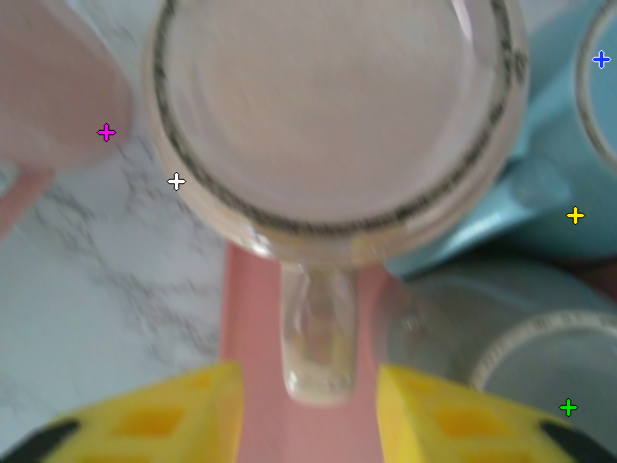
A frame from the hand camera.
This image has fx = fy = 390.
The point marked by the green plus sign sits 8.5 centimeters from the camera.
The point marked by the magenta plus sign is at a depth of 18.9 centimeters.
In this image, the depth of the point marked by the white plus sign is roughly 8.2 centimeters.
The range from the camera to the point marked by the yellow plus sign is 9.9 centimeters.
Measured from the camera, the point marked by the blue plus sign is 8.5 centimeters away.
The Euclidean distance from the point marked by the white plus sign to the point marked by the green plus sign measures 9.8 centimeters.
